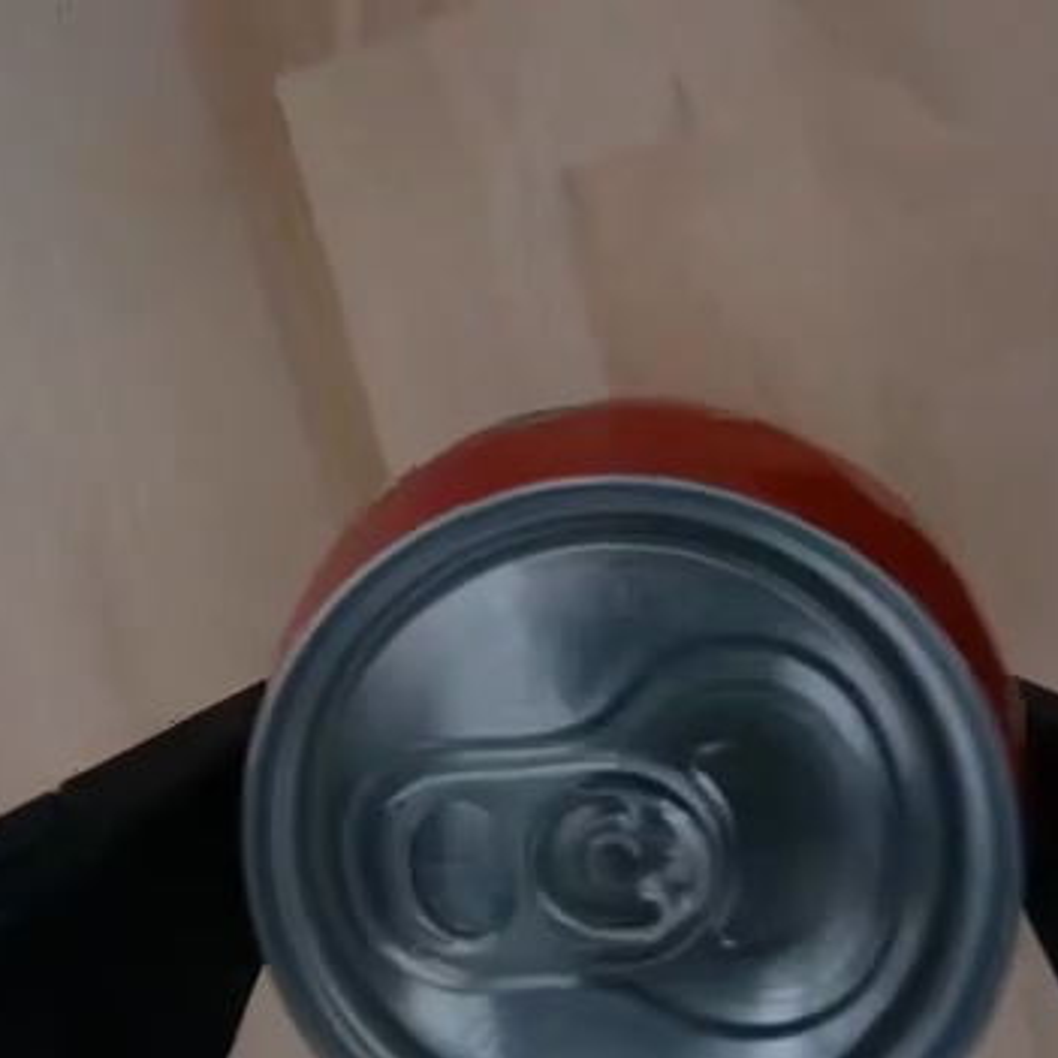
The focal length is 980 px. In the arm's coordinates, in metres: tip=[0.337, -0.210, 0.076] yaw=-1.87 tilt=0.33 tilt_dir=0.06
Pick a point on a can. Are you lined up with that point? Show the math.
Can: at (631, 812)
Where the gripper would land: (656, 722)
Gap right in the picture ≈ 0.000 m
Gap up in the picture ≈ 0.001 m
Picture right, in the arm's axes = (cos(yaw), sin(yaw)) = (cos(-1.87), sin(-1.87)) = (-0.295, -0.956)
Picture up, in the arm's axes = (-sin(yaw), cos(yaw)) = (0.956, -0.295)
Move = gap right × picture right + gap up × picture up = 0.000 × (-0.295, -0.956) + 0.001 × (0.956, -0.295) = (0.001, 0.000) m
New position = tip + move = (0.337, -0.210) + (0.001, 0.000) = (0.338, -0.210) m
Length of the move = √(0.001² + 0.000²) = 0.001 m
Lined up (within 0.02 m)? 0.001 < 0.02, so yes
